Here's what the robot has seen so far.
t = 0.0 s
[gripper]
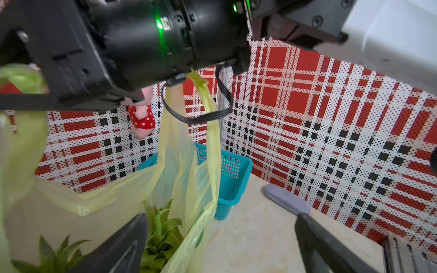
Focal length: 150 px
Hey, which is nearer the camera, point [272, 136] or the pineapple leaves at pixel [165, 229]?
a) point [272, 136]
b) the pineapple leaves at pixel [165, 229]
b) the pineapple leaves at pixel [165, 229]
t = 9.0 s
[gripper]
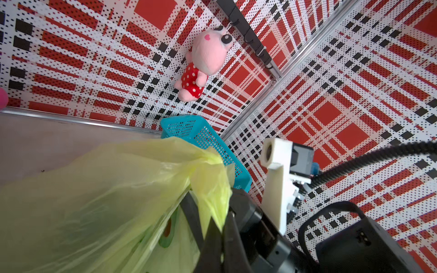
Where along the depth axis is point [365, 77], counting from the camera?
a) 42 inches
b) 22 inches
b) 22 inches
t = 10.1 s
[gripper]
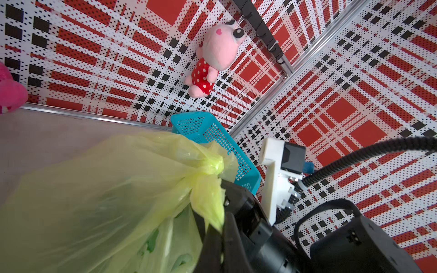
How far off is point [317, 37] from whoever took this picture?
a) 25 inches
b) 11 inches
a) 25 inches
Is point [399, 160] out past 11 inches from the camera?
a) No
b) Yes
b) Yes
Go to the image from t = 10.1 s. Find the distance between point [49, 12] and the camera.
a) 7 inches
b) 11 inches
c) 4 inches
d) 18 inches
b) 11 inches
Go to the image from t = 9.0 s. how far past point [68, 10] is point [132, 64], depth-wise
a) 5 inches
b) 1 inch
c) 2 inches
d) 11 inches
a) 5 inches
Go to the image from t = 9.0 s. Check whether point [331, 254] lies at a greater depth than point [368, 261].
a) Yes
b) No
a) Yes
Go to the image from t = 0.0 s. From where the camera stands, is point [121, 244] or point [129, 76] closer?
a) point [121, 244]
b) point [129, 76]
a) point [121, 244]
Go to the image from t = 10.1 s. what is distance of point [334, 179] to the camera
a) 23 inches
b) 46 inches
a) 23 inches
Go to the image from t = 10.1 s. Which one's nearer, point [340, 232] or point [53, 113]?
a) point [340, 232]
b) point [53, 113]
a) point [340, 232]
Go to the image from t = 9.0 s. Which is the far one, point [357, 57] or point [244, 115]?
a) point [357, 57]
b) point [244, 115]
b) point [244, 115]
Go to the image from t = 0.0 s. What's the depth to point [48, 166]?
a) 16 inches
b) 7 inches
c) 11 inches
a) 16 inches
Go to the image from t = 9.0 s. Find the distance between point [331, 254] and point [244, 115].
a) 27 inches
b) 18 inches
a) 27 inches
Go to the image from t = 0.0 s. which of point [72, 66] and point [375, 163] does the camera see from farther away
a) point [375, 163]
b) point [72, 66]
a) point [375, 163]
